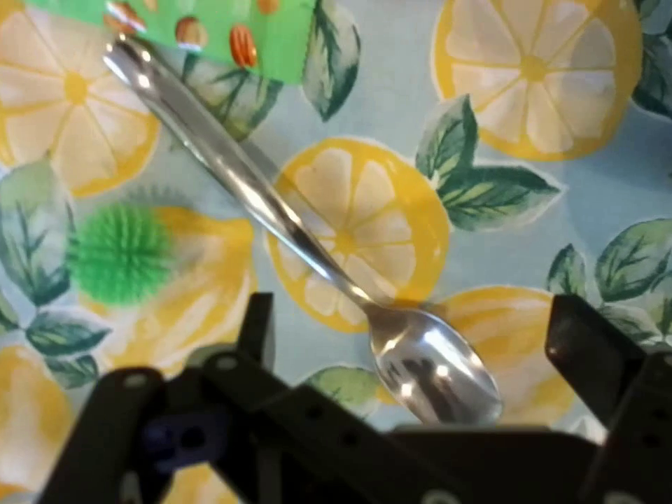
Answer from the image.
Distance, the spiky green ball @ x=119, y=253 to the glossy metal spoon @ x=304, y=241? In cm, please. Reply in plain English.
The vector from the spiky green ball @ x=119, y=253 to the glossy metal spoon @ x=304, y=241 has a length of 7.6 cm.
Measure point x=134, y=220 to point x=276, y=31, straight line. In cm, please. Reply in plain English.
The distance of point x=134, y=220 from point x=276, y=31 is about 9.2 cm.
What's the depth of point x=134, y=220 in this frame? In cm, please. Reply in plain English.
Along the camera's viewing axis, point x=134, y=220 is 20.4 cm out.
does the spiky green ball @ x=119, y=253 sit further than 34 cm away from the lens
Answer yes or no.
no
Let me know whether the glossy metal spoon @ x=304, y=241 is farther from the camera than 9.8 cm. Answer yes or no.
yes
